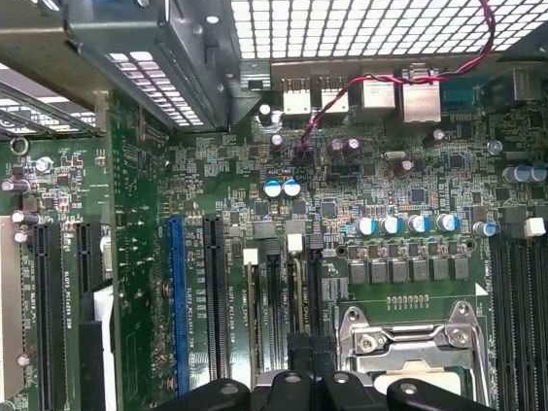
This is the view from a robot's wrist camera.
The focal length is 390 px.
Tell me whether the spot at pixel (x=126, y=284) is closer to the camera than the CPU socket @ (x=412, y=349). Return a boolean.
true
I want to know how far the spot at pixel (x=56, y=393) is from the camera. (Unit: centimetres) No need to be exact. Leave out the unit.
19
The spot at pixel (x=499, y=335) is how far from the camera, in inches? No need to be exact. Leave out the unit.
7
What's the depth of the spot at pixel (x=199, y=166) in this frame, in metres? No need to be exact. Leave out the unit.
0.20
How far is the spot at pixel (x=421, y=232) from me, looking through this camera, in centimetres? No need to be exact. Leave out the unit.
19
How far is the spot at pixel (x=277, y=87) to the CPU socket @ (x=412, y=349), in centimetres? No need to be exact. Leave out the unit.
14
